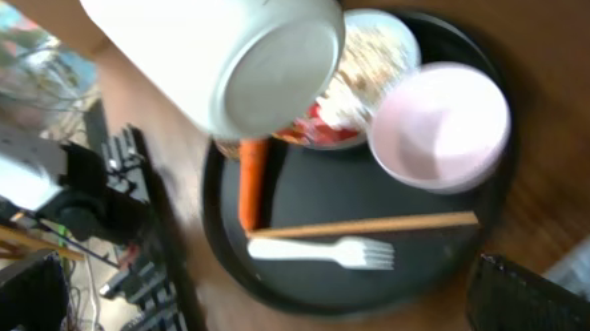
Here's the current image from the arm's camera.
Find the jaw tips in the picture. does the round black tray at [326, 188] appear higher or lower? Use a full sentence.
In the picture, the round black tray at [326, 188] appears higher than the jaw tips.

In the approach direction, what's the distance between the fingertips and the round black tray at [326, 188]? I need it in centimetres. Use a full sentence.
The fingertips would draw even with the round black tray at [326, 188] after a forward move of 32.1 cm.

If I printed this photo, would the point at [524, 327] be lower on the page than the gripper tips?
Yes.

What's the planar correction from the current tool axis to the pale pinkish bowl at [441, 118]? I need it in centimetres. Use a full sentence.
The alignment correction needed for the pale pinkish bowl at [441, 118] in the gripper frame is 17.1 cm right and 11.0 cm down.

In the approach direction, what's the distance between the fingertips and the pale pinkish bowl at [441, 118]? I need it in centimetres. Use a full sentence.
The fingertips would draw even with the pale pinkish bowl at [441, 118] after a forward move of 32.0 cm.

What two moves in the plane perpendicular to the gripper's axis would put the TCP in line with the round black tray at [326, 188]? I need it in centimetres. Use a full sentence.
Aligning the claw with the round black tray at [326, 188] in the end effector's frame takes 6.1 cm right and 19.4 cm down.

